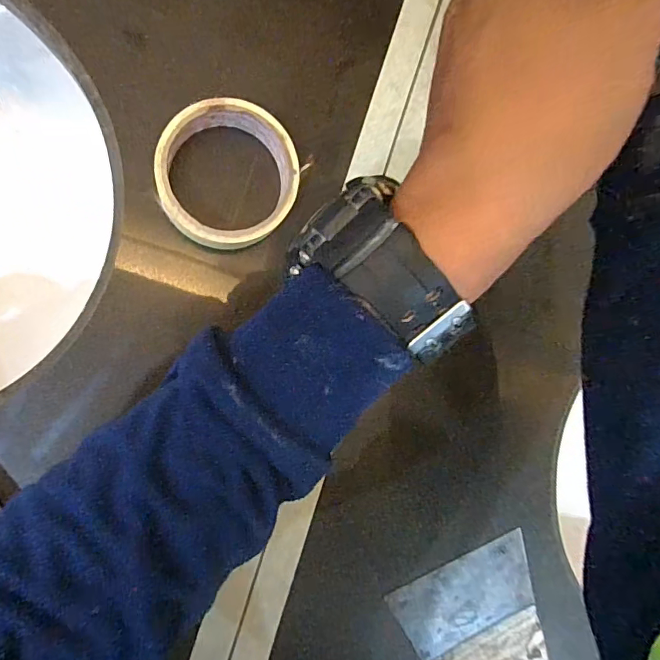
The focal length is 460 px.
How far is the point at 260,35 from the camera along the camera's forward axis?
0.32 metres

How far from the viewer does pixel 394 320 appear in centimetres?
14.8

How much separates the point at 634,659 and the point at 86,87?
0.43 meters

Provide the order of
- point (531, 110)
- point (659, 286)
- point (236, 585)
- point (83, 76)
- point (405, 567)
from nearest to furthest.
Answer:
point (531, 110) → point (659, 286) → point (83, 76) → point (236, 585) → point (405, 567)

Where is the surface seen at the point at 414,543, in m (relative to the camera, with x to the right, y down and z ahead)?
(0.057, 0.152, 0.344)

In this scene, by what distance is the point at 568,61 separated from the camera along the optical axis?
0.457ft

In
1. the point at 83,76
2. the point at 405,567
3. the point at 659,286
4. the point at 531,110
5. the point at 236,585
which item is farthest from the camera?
the point at 405,567

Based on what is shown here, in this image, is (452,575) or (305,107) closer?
(305,107)

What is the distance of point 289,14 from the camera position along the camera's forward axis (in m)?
0.32

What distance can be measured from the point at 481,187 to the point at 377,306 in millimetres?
45

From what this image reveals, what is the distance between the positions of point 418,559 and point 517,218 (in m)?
0.28

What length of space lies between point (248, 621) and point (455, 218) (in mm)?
297

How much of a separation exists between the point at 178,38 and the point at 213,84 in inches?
1.50

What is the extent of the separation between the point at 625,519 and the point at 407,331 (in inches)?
6.94

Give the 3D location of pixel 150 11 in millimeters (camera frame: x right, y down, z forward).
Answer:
(-121, -213, 288)

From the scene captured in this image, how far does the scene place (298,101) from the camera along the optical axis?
318mm

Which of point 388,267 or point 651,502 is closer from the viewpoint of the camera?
point 388,267

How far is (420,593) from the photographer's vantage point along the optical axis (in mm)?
345

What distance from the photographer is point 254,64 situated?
313mm

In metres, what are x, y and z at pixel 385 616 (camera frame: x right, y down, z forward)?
(0.035, 0.200, 0.336)

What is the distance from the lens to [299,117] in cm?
31.7

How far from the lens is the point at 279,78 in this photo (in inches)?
12.48
